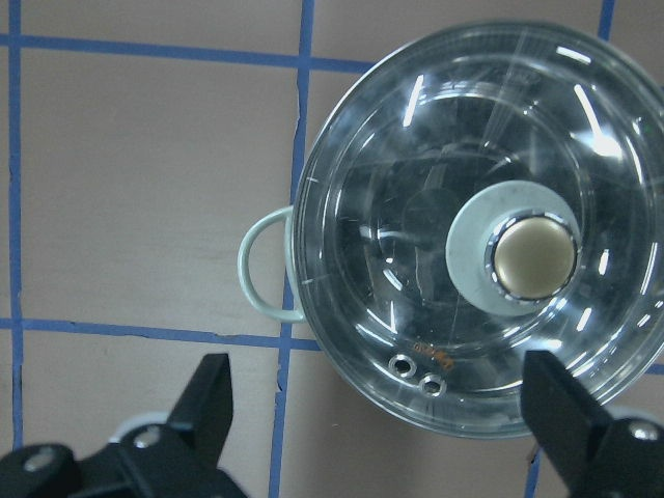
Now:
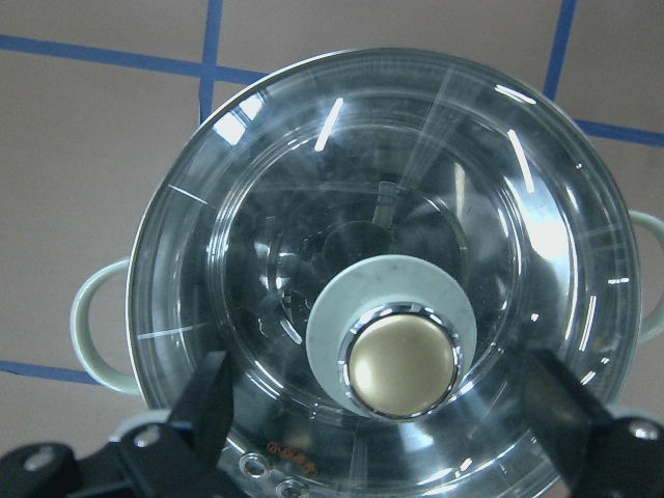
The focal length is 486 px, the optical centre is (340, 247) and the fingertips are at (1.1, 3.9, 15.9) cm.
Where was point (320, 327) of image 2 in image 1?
[457, 242]
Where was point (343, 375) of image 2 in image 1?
[489, 272]
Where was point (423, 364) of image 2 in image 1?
[553, 256]
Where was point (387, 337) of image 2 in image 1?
[522, 238]
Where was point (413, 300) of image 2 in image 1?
[534, 212]
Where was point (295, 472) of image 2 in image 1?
[435, 367]
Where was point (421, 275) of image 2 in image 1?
[536, 195]
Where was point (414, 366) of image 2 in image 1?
[545, 256]
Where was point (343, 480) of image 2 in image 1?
[476, 373]
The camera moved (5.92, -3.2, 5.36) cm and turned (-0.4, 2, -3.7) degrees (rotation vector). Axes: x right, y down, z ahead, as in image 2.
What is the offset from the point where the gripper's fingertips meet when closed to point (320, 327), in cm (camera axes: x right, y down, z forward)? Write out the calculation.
Same point in image 1: (457, 242)
Lens distortion: small
With the camera's turn undone = (457, 242) rotated by (0.4, -2, 3.7) degrees = (439, 246)
Disparity in x = 439 - 320 = 119 px
Pixels from centre = 439 - 340 = 99 px
Depth = (focal length * move right - pixels from centre * move ahead) / disparity = (486 * 5.92 - 99 * 5.36) / 119 = (2877.12 - 530.64) / 119 = 2346.48 / 119 = 19.7 cm
Right of the camera = (x - centre x) * depth / focal length = (320 - 340) * 19.7 / 486 = -0.8 cm
Down from the camera = (y - centre y) * depth / focal length = (327 - 247) * 19.7 / 486 = 3.2 cm
Offset = (right, down, depth) - fingertips = (-0.8, 3.2, 19.7) - (1.1, 3.9, 15.9) = (-1.9, -0.7, 3.8) cm
Would closing now pinch that exact spot? no
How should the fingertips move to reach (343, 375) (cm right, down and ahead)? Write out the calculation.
Same point in image 1: (489, 272)
Lens distortion: small
With the camera's turn undone = (489, 272) rotated by (0.4, -2, 3.7) degrees = (469, 277)
Disparity in x = 469 - 343 = 126 px
Pixels from centre = 469 - 340 = 129 px
Depth = (focal length * move right - pixels from centre * move ahead) / disparity = (486 * 5.92 - 129 * 5.36) / 126 = (2877.12 - 691.44) / 126 = 2185.68 / 126 = 17.3 cm
Right of the camera = (x - centre x) * depth / focal length = (343 - 340) * 17.3 / 486 = 0.1 cm
Down from the camera = (y - centre y) * depth / focal length = (375 - 247) * 17.3 / 486 = 4.6 cm
Offset = (right, down, depth) - fingertips = (0.1, 4.6, 17.3) - (1.1, 3.9, 15.9) = (-1.0, 0.7, 1.4) cm
Would closing now pinch that exact spot? maybe
